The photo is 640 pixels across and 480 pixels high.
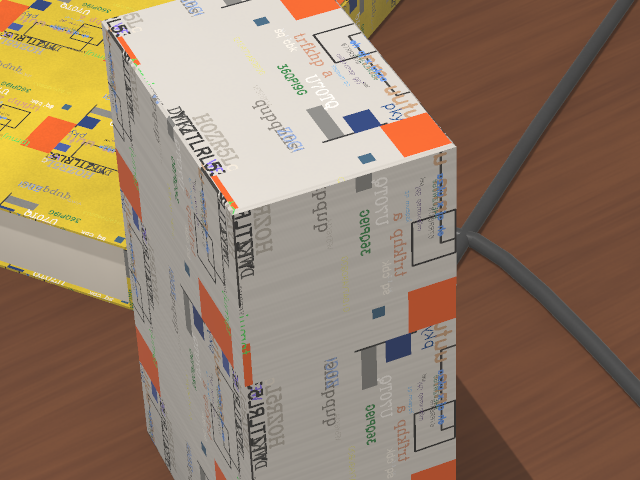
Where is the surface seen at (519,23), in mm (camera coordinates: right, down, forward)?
(81, -87, 966)

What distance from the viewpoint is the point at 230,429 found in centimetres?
68.4

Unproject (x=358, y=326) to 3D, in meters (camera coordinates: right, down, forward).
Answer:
(0.011, 0.024, 0.659)

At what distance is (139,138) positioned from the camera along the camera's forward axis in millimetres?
684

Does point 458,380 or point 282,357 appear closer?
point 282,357

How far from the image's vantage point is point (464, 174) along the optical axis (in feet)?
2.924

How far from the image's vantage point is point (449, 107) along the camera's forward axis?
3.030 feet

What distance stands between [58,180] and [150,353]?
12.0 cm

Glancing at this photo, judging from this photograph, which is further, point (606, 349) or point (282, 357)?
point (606, 349)

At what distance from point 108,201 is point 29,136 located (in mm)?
50

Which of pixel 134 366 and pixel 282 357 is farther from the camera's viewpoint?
pixel 134 366

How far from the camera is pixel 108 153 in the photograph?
86.1 centimetres

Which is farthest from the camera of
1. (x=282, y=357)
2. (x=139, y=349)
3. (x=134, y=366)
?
(x=134, y=366)

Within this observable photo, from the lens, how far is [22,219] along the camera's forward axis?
841mm

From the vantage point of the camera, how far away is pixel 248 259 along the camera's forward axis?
0.627m

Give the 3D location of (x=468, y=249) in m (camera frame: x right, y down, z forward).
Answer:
(0.053, 0.003, 0.858)

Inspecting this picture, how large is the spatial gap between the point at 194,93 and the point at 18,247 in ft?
0.698

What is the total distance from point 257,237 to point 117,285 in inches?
8.71

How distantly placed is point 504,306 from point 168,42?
20.7 centimetres

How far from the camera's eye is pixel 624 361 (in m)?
0.810

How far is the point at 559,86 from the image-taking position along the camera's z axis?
3.024ft

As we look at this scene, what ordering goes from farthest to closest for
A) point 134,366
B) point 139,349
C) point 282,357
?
point 134,366 > point 139,349 > point 282,357

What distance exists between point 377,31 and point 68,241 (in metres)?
0.190
